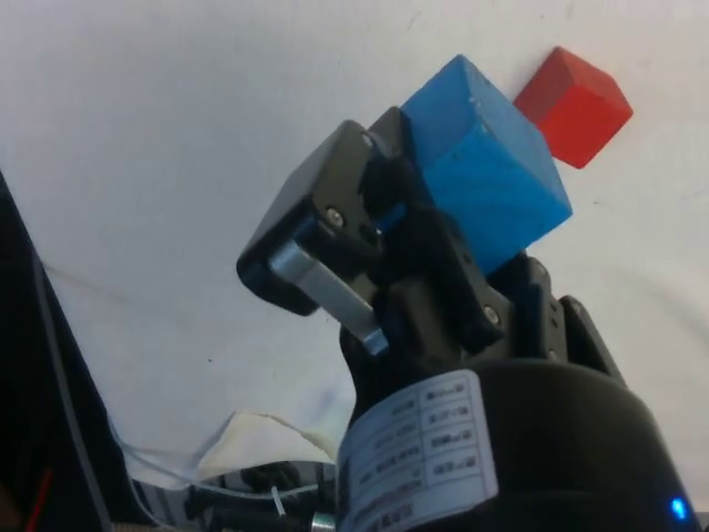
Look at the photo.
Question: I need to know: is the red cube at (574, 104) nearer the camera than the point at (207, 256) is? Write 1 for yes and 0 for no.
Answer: 1

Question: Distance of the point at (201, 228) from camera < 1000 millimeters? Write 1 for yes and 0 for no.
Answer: 1

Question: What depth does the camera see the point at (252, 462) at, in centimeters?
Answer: 77.7 centimeters

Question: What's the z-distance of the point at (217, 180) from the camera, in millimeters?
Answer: 525 millimeters

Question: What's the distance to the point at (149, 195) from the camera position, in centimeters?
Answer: 53.5 centimeters

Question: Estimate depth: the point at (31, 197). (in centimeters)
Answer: 53.8 centimeters

